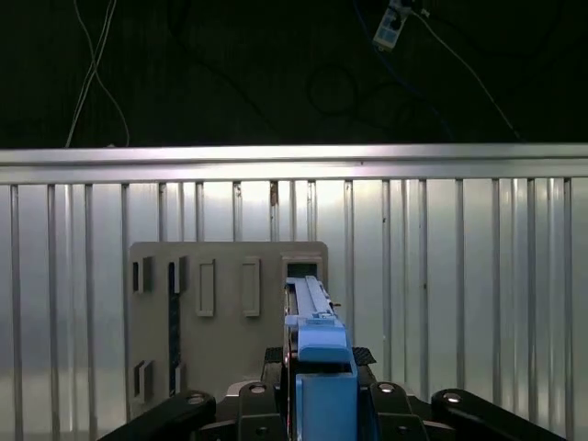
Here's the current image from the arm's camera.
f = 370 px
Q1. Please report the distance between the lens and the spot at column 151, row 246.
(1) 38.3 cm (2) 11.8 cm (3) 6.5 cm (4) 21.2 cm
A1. 1

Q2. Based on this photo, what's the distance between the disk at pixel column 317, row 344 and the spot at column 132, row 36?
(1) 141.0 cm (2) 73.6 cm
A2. 1

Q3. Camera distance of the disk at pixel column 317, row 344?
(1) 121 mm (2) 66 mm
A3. 1

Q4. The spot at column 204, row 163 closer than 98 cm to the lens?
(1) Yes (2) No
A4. 1

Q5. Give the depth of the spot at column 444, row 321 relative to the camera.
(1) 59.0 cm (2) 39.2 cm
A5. 2

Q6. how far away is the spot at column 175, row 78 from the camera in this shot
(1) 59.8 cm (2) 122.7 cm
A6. 2

